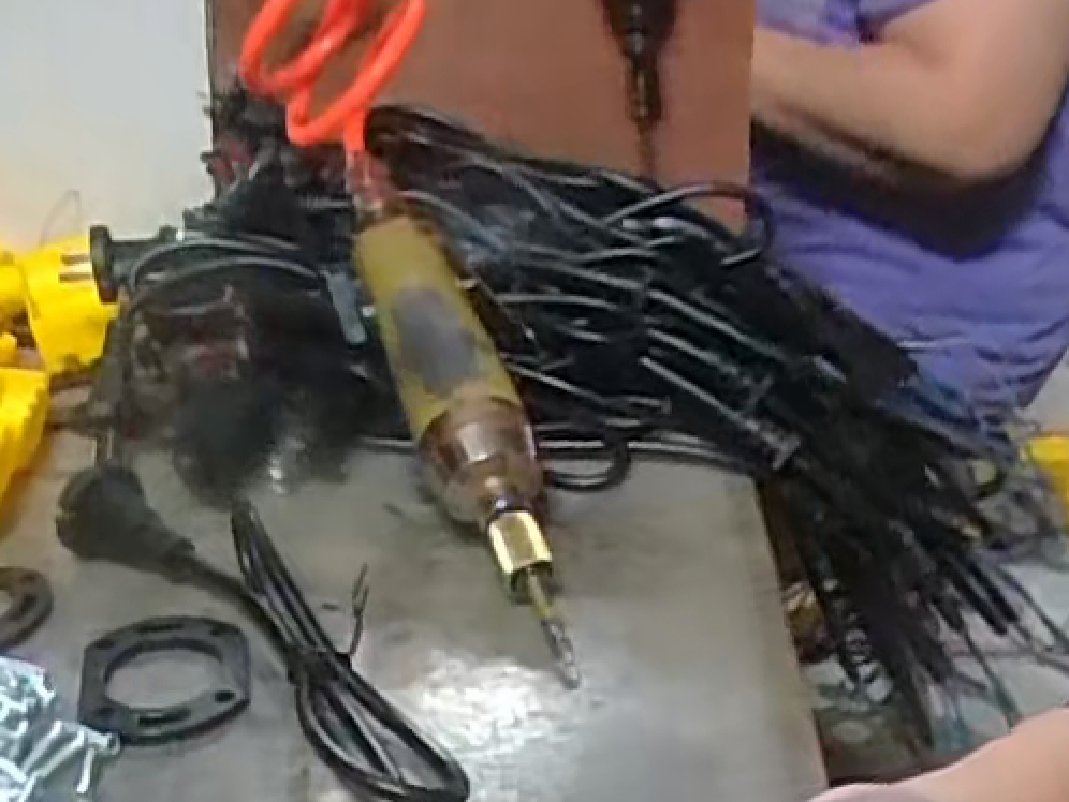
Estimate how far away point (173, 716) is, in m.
0.399
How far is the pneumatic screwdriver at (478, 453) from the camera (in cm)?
48.7
